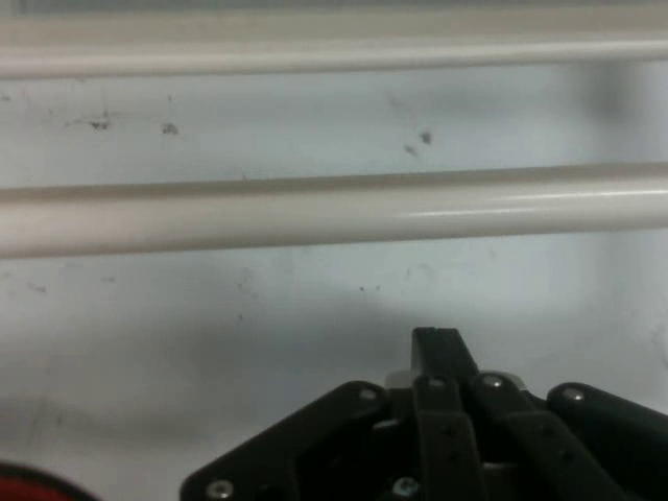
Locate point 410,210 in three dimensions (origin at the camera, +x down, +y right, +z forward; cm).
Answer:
(-1.1, 2.2, 18.0)

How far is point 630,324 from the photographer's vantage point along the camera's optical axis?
0.286 m

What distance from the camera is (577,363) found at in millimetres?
278

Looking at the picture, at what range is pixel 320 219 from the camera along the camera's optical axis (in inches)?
7.03

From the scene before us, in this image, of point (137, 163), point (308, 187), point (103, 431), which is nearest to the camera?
point (308, 187)

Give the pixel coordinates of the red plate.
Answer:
(21,486)

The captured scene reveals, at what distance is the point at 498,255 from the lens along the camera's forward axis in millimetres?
299

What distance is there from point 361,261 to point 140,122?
13.6 cm

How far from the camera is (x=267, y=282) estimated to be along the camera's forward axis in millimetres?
290

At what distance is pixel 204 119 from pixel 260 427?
0.524 ft

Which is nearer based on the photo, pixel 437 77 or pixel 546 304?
pixel 546 304

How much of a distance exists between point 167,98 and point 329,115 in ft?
0.279

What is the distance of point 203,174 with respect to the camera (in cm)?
31.4

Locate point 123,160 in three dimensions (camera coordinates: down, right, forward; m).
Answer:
(-0.045, -0.105, 0.316)

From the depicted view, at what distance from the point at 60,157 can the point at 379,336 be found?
181mm

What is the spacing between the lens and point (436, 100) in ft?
1.104

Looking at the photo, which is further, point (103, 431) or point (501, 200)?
point (103, 431)

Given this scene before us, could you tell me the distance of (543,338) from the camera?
28.2cm
